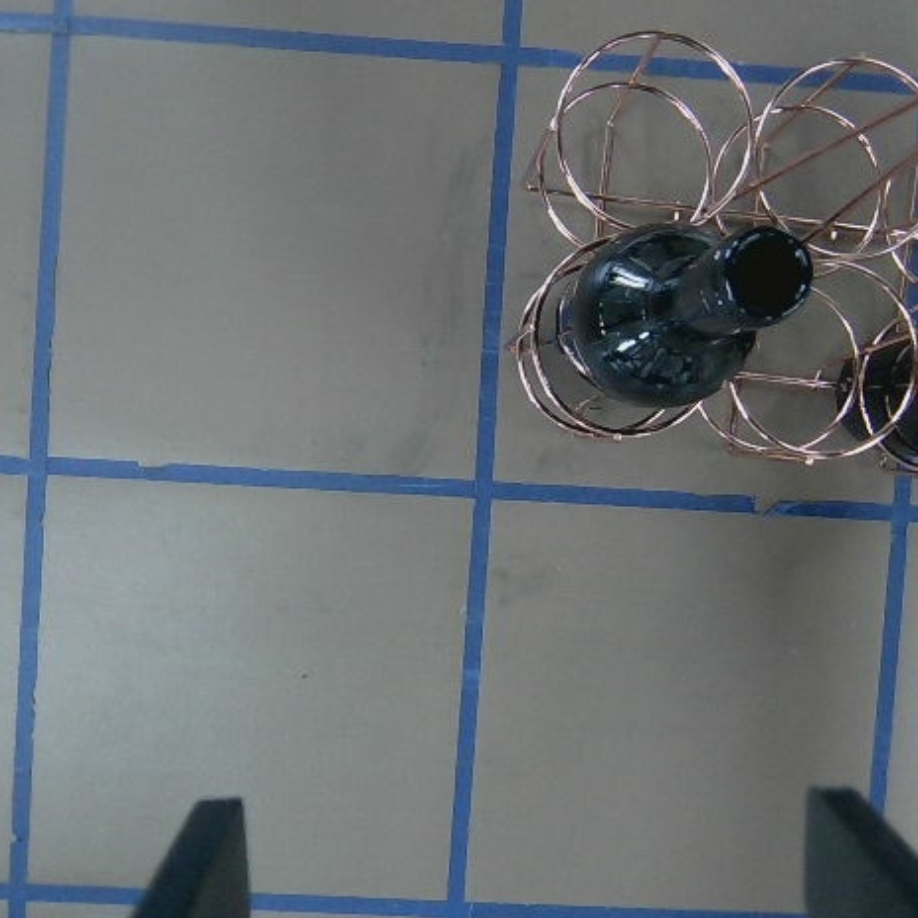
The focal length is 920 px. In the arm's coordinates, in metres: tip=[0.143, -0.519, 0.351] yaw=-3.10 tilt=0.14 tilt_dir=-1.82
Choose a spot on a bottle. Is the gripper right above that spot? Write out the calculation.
Bottle: at (665, 311)
Where the gripper would land: (451, 592)
Error right in the picture ≈ 0.069 m
Error up in the picture ≈ 0.116 m
Picture right, in the arm's axes = (cos(yaw), sin(yaw)) = (cos(-3.10), sin(-3.10)) = (-0.999, -0.042)
Picture up, in the arm's axes = (-sin(yaw), cos(yaw)) = (0.042, -0.999)
Move = error right × picture right + error up × picture up = 0.069 × (-0.999, -0.042) + 0.116 × (0.042, -0.999) = (-0.064, -0.119) m
Goal = tip + move = (0.143, -0.519) + (-0.064, -0.119) = (0.079, -0.638) m
Length of the move = √((-0.064)² + (-0.119)²) = 0.135 m
Lined up (within 0.02 m)? 0.135 ≥ 0.02, so no
